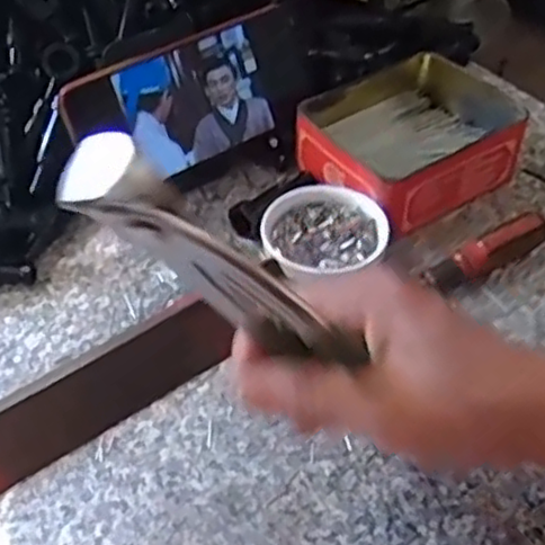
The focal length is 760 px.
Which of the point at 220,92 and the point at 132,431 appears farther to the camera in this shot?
the point at 220,92

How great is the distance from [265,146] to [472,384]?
30.6 cm

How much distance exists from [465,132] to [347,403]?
0.321 metres

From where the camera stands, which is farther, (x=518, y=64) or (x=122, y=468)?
(x=518, y=64)

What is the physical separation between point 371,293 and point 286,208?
0.612 feet

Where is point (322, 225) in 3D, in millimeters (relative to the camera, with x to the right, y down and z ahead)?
(30, -28, 465)

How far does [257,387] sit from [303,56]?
11.91 inches

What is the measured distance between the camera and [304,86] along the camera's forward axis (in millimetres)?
527

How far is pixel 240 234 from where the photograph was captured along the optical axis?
482 mm

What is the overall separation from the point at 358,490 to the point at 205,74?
0.273 meters

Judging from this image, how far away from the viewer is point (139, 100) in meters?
0.465

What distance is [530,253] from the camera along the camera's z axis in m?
0.473

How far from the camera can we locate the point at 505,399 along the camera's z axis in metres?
0.267

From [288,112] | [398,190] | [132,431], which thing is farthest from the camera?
[288,112]

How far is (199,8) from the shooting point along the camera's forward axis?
53.2cm

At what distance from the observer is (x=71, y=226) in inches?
19.32

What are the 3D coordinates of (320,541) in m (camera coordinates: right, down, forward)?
(0.021, 0.121, 0.347)

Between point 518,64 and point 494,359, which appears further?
point 518,64

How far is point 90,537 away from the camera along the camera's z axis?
13.62 inches

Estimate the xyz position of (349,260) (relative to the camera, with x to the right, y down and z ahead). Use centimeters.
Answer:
(4.4, -0.7, 44.5)

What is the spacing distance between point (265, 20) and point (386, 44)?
177 millimetres

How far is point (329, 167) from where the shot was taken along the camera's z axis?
491mm

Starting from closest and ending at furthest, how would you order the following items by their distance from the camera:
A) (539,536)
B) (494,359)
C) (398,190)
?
(494,359) → (539,536) → (398,190)
